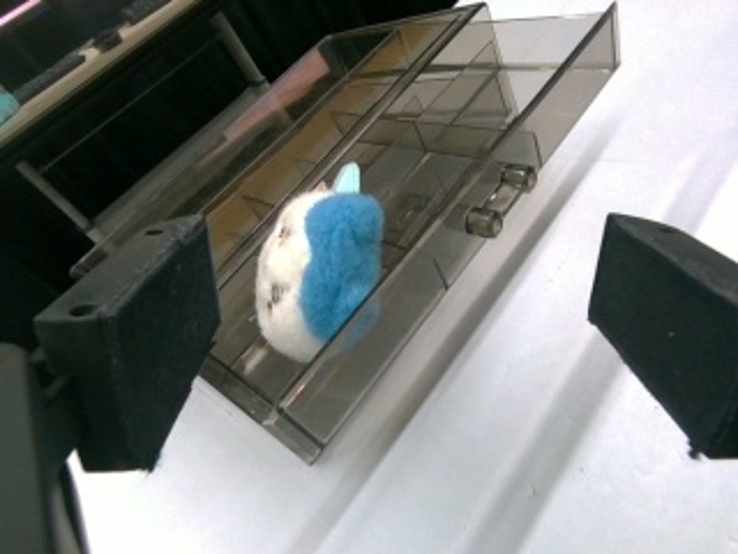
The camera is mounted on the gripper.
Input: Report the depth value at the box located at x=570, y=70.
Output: 202 mm
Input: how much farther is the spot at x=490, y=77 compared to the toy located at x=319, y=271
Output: 104 mm
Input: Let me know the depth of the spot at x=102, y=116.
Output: 1487 mm
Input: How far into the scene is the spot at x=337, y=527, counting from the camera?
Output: 216 mm
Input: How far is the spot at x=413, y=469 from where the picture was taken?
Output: 217 mm
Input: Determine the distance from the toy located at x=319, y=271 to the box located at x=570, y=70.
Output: 134 mm
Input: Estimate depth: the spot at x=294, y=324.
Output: 172 mm
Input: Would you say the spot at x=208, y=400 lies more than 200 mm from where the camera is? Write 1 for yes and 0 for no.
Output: 1
